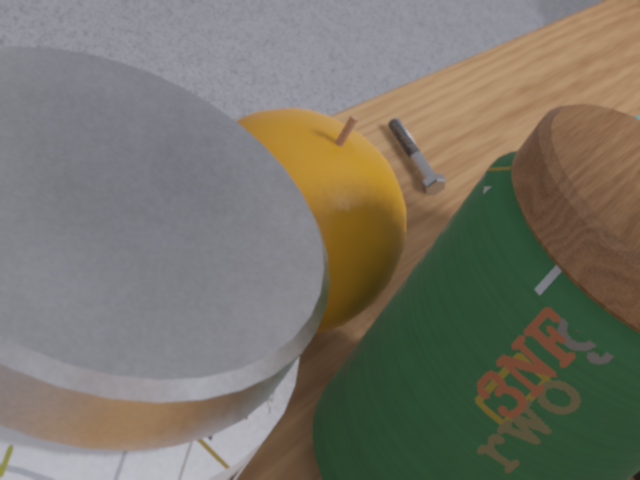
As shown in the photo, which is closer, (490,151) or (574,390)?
(574,390)

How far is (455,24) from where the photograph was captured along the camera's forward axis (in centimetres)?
260.2

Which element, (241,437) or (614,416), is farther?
(614,416)

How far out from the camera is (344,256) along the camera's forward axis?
0.26m

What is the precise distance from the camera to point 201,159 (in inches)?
6.04

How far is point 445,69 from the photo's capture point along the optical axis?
0.50m

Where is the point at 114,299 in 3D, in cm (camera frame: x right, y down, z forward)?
(-2.7, 0.8, 12.4)

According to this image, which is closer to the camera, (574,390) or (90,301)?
(90,301)

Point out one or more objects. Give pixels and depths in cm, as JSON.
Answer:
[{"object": "bolt", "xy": [417, 159], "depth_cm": 40.7}]

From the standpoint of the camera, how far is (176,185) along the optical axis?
146 mm

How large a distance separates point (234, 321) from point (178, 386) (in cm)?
1.5

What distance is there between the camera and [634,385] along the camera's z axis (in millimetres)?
200

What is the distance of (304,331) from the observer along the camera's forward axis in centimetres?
13.7

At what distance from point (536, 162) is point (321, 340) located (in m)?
0.12

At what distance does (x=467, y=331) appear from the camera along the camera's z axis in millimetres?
216

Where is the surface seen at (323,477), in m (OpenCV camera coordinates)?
(0.001, 0.065, 0.261)

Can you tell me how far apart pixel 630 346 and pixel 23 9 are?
5.601ft
